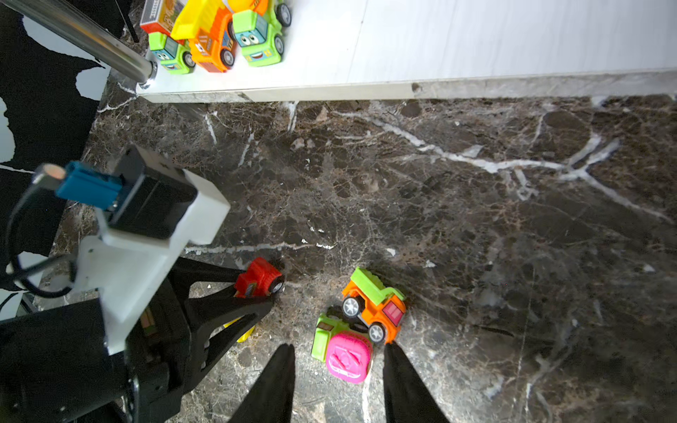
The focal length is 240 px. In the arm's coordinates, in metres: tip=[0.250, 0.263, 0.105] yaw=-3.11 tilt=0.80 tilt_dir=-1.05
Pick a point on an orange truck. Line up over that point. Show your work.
Orange truck: pixel (374, 308)
Going straight down, the gripper lands at: (380, 323)
Gap right in the picture ≈ -0.005 m
Gap up in the picture ≈ 0.008 m
Picture right, in the arm's axes = (cos(yaw), sin(yaw)) = (cos(-3.11), sin(-3.11)) = (-1.000, -0.032)
Picture up, in the arm's axes = (-sin(yaw), cos(yaw)) = (0.032, -1.000)
Move = gap right × picture right + gap up × picture up = -0.005 × (-1.000, -0.032) + 0.008 × (0.032, -1.000) = (0.005, -0.008) m
Target = tip + move = (0.250, 0.263) + (0.005, -0.008) = (0.255, 0.255) m
Distance to move = √(0.005² + (-0.008)²) = 0.009 m
Lined up already (within 0.02 m)? 0.009 < 0.02, so yes
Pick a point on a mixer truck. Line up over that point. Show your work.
Mixer truck: pixel (348, 357)
Going straight down, the gripper lands at: (380, 323)
Gap right in the picture ≈ -0.020 m
Gap up in the picture ≈ -0.020 m
Picture right, in the arm's axes = (cos(yaw), sin(yaw)) = (cos(-3.11), sin(-3.11)) = (-1.000, -0.032)
Picture up, in the arm's axes = (-sin(yaw), cos(yaw)) = (0.032, -1.000)
Move = gap right × picture right + gap up × picture up = -0.020 × (-1.000, -0.032) + (-0.020) × (0.032, -1.000) = (0.019, 0.021) m
Target = tip + move = (0.250, 0.263) + (0.019, 0.021) = (0.269, 0.284) m
Distance to move = √(0.019² + 0.021²) = 0.028 m
Lined up already (within 0.02 m)? 0.028 ≥ 0.02, so no
